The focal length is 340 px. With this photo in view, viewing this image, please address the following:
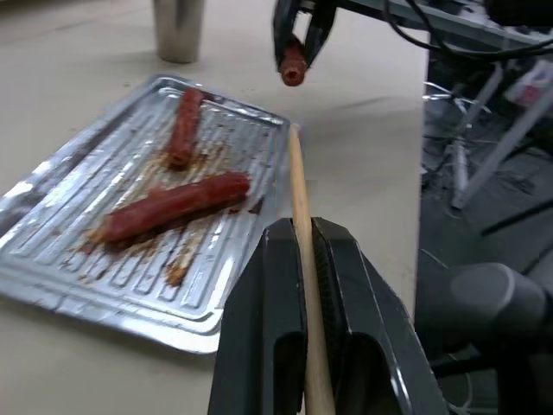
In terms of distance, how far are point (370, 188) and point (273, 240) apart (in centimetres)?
20.9

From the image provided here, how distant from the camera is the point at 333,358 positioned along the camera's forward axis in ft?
0.205

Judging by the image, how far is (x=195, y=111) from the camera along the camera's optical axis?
276mm

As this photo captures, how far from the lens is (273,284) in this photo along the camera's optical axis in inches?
2.60

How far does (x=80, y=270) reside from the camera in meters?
0.167

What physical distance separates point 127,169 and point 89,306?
0.345 feet

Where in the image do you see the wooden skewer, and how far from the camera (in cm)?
[297, 202], 10.7 cm

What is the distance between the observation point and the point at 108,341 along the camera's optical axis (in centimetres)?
14.8

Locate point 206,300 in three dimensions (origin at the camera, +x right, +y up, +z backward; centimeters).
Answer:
(-3.5, -4.5, -17.1)

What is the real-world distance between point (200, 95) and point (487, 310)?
35.8cm

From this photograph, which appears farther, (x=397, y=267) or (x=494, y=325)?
(x=494, y=325)

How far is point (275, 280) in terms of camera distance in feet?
0.219

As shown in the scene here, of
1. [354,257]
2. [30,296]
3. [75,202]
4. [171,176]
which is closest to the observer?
[354,257]

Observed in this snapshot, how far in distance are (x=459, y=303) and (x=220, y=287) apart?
0.312 m

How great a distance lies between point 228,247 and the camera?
0.650 feet

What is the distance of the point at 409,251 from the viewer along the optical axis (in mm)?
231

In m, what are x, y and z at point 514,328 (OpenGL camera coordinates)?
(0.242, -0.120, -0.340)

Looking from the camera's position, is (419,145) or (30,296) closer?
(30,296)
